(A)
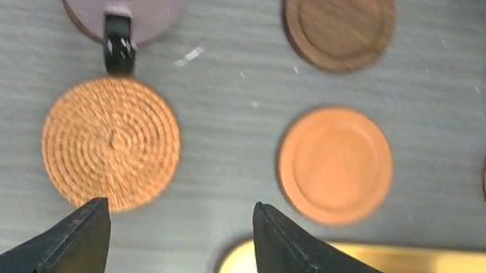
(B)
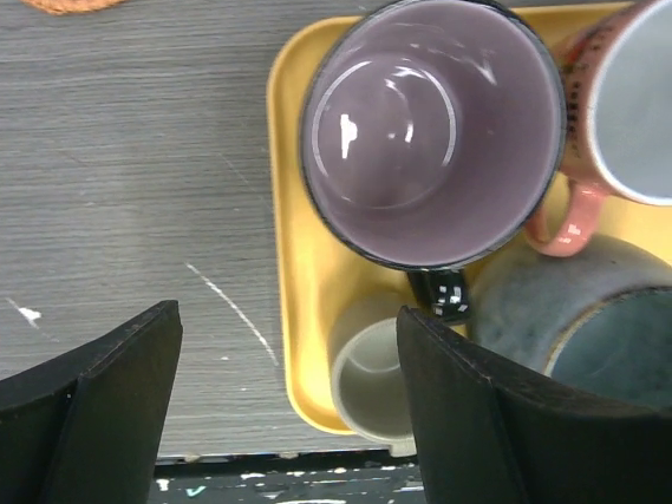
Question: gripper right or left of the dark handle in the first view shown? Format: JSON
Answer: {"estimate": "right"}

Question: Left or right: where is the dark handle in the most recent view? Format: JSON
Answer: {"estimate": "right"}

